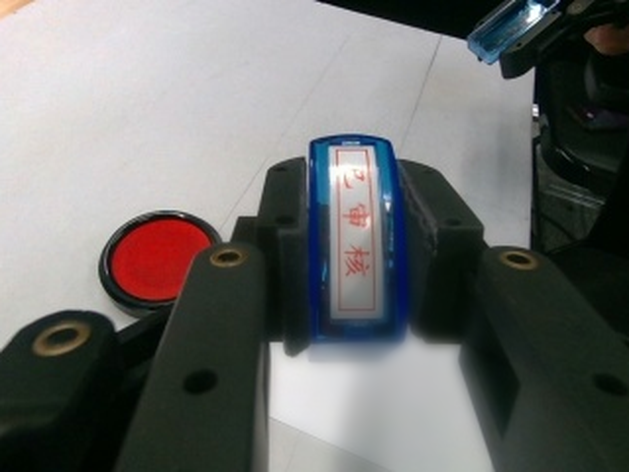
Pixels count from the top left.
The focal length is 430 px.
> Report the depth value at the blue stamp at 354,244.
9.4 cm
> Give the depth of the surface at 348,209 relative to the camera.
9.7 cm
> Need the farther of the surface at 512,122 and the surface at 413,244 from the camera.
The surface at 512,122
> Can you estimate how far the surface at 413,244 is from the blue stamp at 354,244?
1.3 cm
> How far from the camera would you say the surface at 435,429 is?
21.2 cm
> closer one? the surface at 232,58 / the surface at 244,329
The surface at 244,329
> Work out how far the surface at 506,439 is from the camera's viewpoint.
6.8 cm
